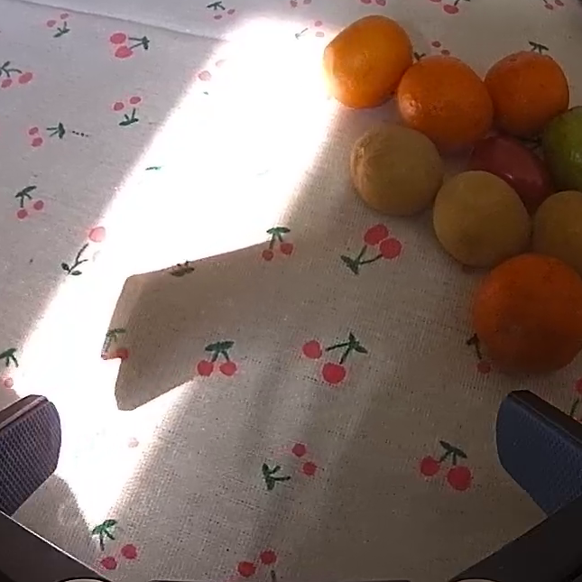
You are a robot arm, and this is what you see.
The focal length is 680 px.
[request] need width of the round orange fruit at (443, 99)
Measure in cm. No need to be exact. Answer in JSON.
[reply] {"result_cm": 3}
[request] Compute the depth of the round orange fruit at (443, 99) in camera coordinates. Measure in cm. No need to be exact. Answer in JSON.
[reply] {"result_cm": 20}
